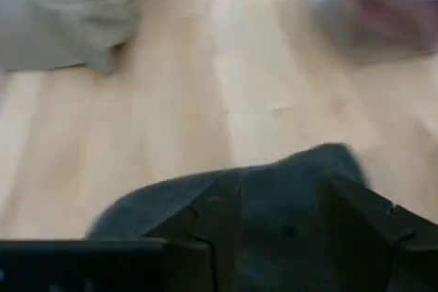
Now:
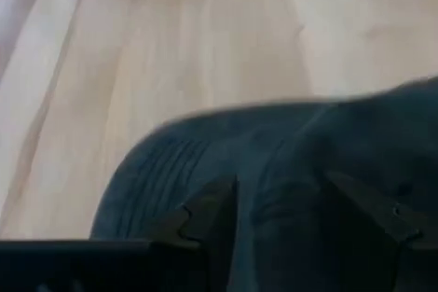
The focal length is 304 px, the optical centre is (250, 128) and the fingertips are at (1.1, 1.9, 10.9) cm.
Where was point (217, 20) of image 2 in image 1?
[161, 106]
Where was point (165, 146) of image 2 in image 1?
[125, 212]
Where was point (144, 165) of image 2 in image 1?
[111, 228]
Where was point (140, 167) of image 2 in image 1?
[108, 229]
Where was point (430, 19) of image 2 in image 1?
[319, 101]
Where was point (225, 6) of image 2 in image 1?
[167, 94]
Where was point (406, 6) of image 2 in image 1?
[303, 91]
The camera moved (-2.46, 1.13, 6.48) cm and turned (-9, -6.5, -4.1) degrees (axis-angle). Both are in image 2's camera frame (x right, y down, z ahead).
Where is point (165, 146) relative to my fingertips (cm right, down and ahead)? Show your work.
Match in image 1: (125, 212)
Lens distortion: small
With the camera's turn undone = (125, 212) rotated by (9, 6.5, 4.1) degrees = (163, 153)
Shift in y = 153 − 146 = 7 px, too small to triangulate
Depth by eye ≈ 17.8 cm
Right of the camera = (x − centre x) × depth / focal length = (165 − 250) × 17.8 / 304 = -5.0 cm
Down from the camera = (y − centre y) × depth / focal length = (146 − 128) × 17.8 / 304 = 1.1 cm
From the fingertips = (right, down, depth) − fingertips = (-5.0, 1.1, 17.8) − (1.1, 1.9, 10.9) = (-6.1, -0.8, 6.9) cm
Between the fingers? no
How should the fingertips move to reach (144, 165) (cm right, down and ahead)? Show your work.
Match in image 1: (111, 228)
Lens distortion: small
With the camera's turn undone = (111, 228) rotated by (9, 6.5, 4.1) degrees = (150, 166)
Shift in x = 150 − 144 = 6 px, too small to triangulate
Depth by eye ≈ 17.1 cm
Right of the camera = (x − centre x) × depth / focal length = (144 − 250) × 17.1 / 304 = -6.0 cm
Down from the camera = (y − centre y) × depth / focal length = (165 − 128) × 17.1 / 304 = 2.1 cm
From the fingertips = (right, down, depth) − fingertips = (-6.0, 2.1, 17.1) − (1.1, 1.9, 10.9) = (-7.1, 0.2, 6.2) cm
Between the fingers? no
